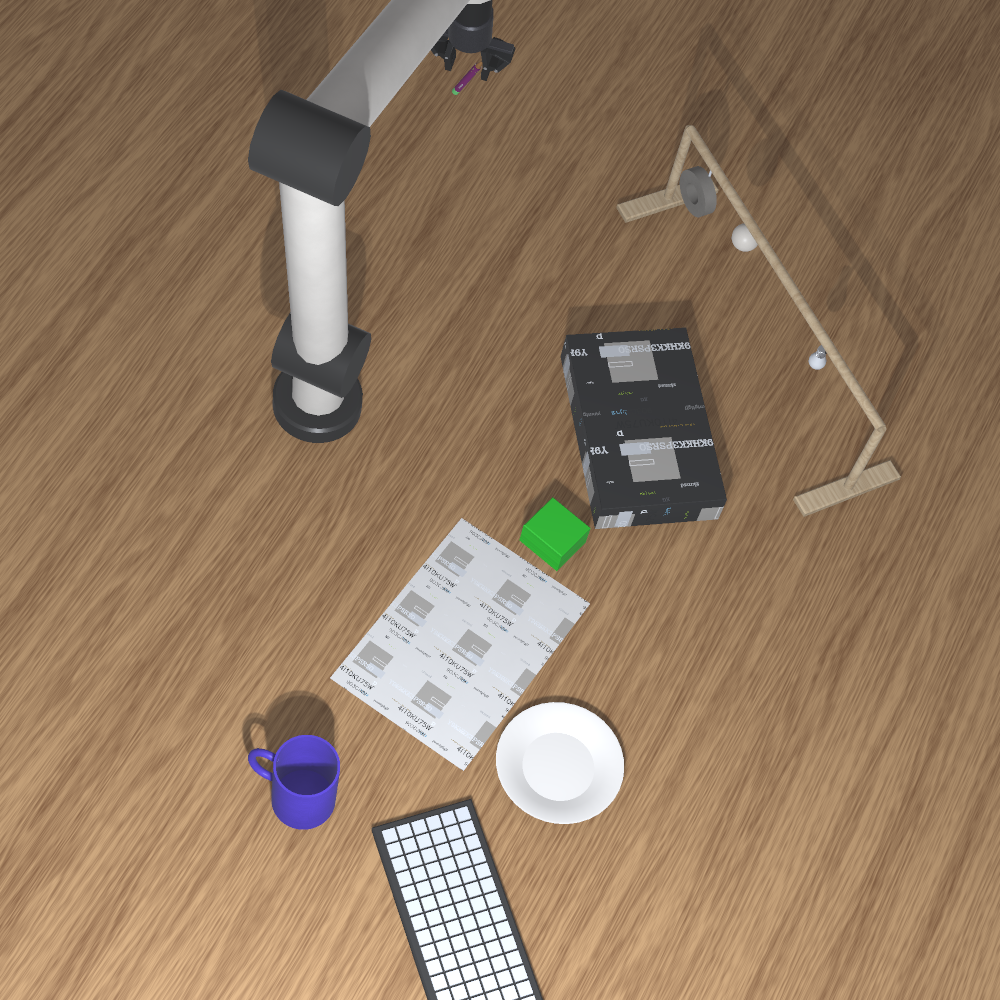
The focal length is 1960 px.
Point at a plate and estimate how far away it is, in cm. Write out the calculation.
Pixel: (560, 763)
Edge pixels: (496, 763), (623, 763)
Span in pixels = 623 - 496 = 127 px
Real span ≈ 16.2 cm
Distance = focal length · real span / span in pixels = 1960 · 16.2 / 127 = 250.0 cm
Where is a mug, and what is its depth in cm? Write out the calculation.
Pixel: (301, 780)
Edge pixels: (285, 742), (325, 820)
Span in pixels = √((325 - 285)² + (820 - 742)²) = 88 px
Real span ≈ 11.2 cm
Distance = focal length · real span / span in pixels = 1960 · 11.2 / 88 = 249.5 cm
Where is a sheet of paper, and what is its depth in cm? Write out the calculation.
Pixel: (460, 643)
Edge pixels: (399, 594), (524, 689)
Span in pixels = √((524 - 399)² + (689 - 594)²) = 157 px
Real span ≈ 20.8 cm
Distance = focal length · real span / span in pixels = 1960 · 20.8 / 157 = 259.7 cm
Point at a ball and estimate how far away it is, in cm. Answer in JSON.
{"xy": [743, 238], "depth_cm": 275.1}
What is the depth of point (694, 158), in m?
3.007
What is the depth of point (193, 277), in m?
2.787
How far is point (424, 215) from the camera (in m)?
2.891
